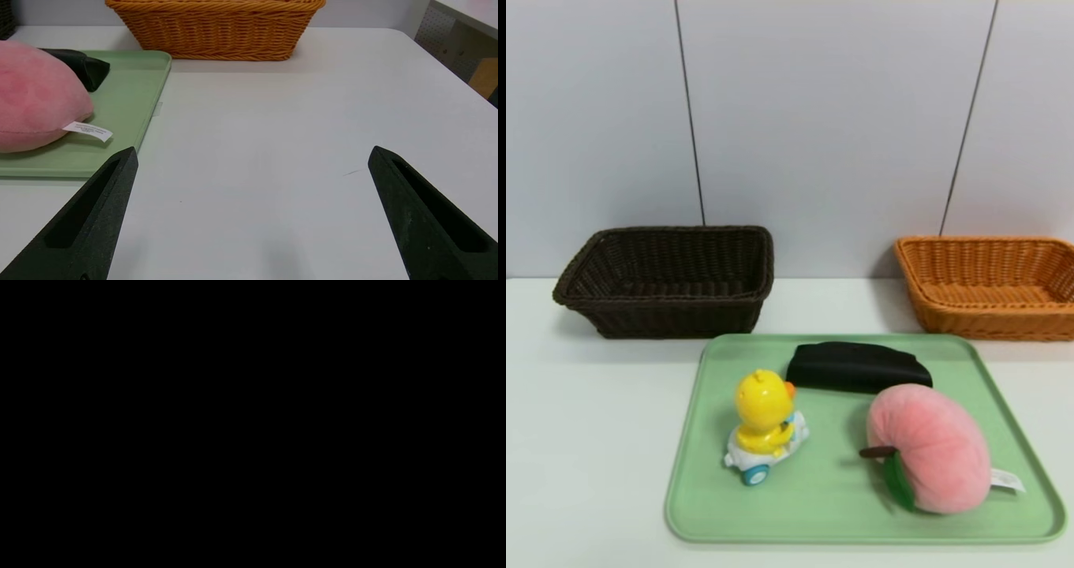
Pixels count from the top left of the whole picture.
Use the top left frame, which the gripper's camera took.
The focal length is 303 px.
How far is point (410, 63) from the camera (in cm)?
44.0
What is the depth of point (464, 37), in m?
0.765
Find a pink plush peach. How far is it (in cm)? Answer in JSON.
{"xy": [16, 95], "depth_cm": 24.3}
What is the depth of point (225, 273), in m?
0.197
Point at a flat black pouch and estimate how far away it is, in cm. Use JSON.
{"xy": [84, 67], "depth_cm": 35.6}
